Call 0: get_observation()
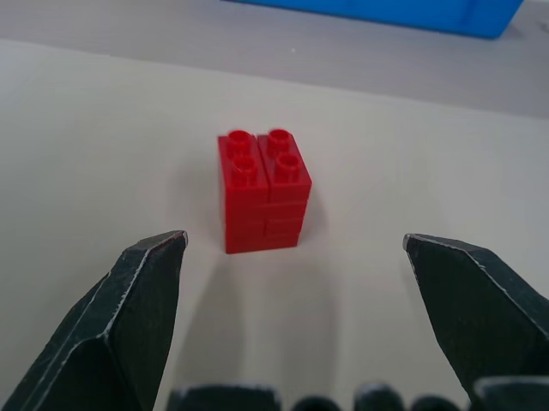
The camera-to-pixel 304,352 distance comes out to 10.6 cm.
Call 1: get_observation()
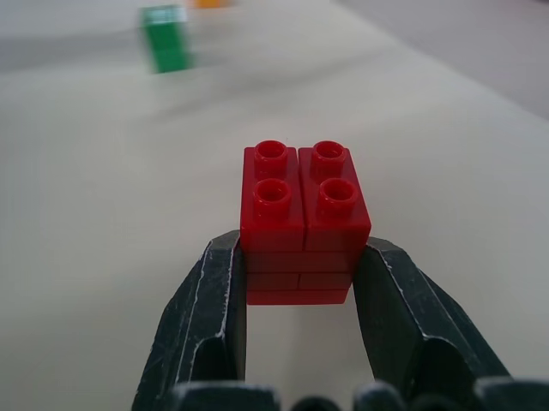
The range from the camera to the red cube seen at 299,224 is 7.8 cm.
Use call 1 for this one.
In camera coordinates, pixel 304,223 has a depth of 7.8 cm.
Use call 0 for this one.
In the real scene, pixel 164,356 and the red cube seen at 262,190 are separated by 5.7 cm, point to point.
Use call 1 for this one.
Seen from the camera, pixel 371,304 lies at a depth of 7.8 cm.
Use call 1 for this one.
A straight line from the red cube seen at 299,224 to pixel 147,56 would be 28.0 cm long.
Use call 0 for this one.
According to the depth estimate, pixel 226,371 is 10.0 cm from the camera.
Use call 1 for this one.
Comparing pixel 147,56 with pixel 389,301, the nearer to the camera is pixel 389,301.
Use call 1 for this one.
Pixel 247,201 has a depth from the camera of 8.3 cm.
